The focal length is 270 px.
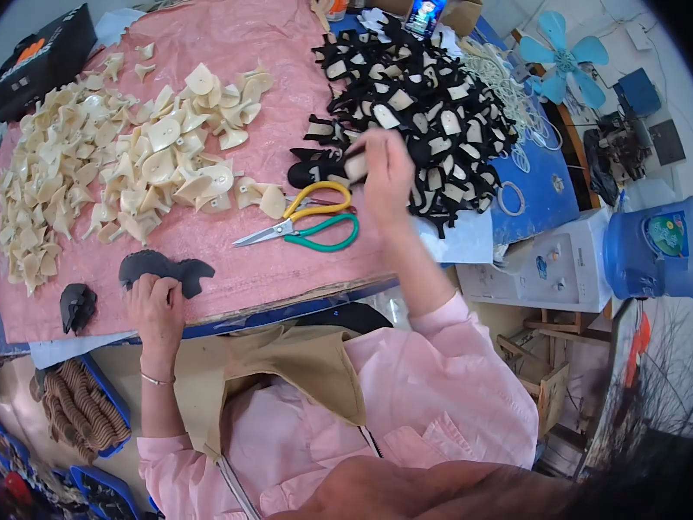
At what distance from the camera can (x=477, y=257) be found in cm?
47.9

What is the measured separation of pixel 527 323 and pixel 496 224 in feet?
4.019

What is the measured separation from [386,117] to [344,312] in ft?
1.168

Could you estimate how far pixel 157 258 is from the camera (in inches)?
12.10

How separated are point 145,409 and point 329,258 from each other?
1.220 ft

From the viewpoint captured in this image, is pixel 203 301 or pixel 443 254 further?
pixel 443 254

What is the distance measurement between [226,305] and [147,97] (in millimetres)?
434

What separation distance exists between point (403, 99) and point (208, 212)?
1.170ft

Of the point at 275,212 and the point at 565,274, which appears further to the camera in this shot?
the point at 565,274

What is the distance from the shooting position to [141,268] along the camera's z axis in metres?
0.297

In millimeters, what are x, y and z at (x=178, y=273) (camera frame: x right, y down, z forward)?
(-245, 20, 333)

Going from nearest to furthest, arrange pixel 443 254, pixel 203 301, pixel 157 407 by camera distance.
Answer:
pixel 157 407
pixel 203 301
pixel 443 254

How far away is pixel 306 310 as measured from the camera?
1.605 ft

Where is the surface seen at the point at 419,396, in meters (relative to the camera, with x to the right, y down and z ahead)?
(0.074, 0.133, 0.231)

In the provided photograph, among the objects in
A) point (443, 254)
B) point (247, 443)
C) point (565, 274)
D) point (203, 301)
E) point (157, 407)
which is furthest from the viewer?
point (565, 274)

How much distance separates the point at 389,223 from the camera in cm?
30.6

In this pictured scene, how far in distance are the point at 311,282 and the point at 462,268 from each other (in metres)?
0.913

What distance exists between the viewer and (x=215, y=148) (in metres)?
0.378

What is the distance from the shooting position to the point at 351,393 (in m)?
0.241

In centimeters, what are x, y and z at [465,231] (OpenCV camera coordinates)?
(22.7, -5.4, 47.1)

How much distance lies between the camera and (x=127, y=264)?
28.7 cm

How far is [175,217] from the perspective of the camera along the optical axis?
0.362 metres
